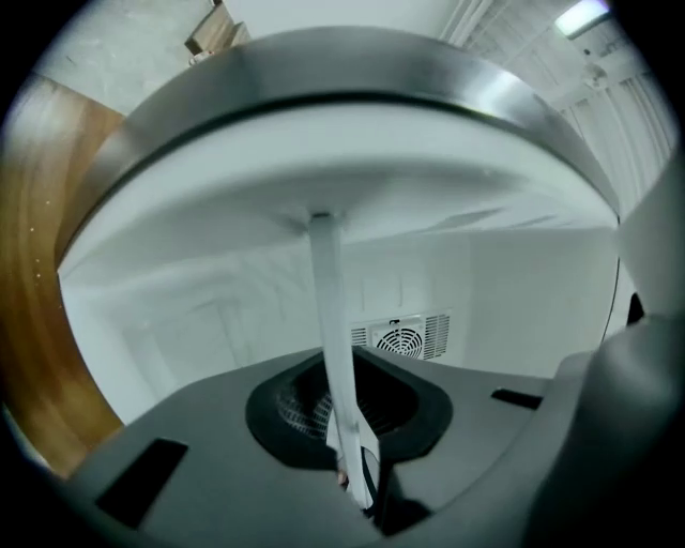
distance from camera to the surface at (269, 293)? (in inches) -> around 8.8 inches
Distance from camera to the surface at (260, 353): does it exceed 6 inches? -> yes
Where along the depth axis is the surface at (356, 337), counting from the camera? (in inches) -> around 9.4 inches
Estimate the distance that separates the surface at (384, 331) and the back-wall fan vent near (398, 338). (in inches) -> around 1.1 inches
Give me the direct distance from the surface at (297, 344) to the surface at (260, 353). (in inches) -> around 2.6 inches
